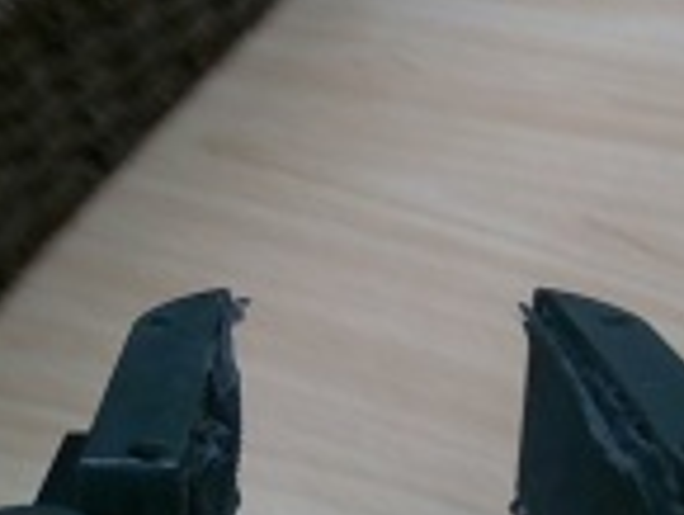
Prompt: Give me the depth of the surface at x=294, y=380. [centimetres] No need to be exact.
Response: 25 cm from the camera.

Prompt: distance camera the surface at x=379, y=342
[centimetres] No need to be exact.
Response: Maybe 25 cm.

Prompt: Estimate, in the real 3D scene, the distance from the surface at x=139, y=281 to the surface at x=2, y=489. [centimetres] No need to be exact.
Response: My estimate is 7 cm.

Prompt: Looking at this photo, what's the depth of the surface at x=139, y=281 (centimetres)? No need to be exact.
Response: Somewhere near 27 cm.

Prompt: Checking: how far is the surface at x=592, y=460 from the surface at x=379, y=342 (centimetres)? No need to be exact.
Response: The distance is about 17 cm.

Prompt: How far off is the surface at x=558, y=276 from whoever took this picture (centimetres)? No need to be exact.
Response: Approximately 27 cm.

Prompt: how far is it the surface at x=294, y=380 to the surface at x=558, y=276
[centimetres] No need to be exact.
Response: Approximately 8 cm.

